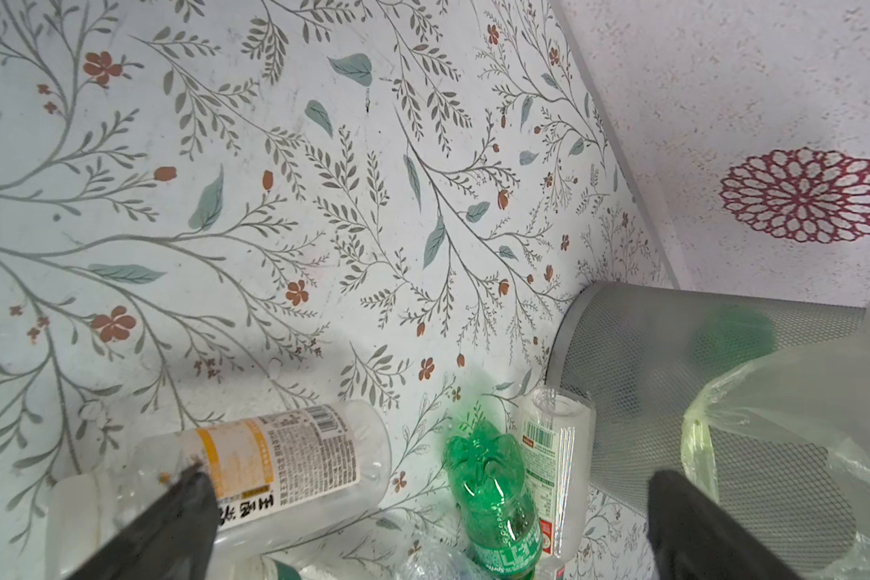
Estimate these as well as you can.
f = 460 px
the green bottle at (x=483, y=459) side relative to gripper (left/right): right
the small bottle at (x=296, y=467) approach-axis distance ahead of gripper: 90 mm
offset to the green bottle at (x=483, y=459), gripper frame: 37 mm right, then 209 mm down, then 178 mm forward
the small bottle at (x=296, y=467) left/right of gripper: left
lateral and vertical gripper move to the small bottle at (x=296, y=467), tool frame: 66 mm left, then 105 mm down
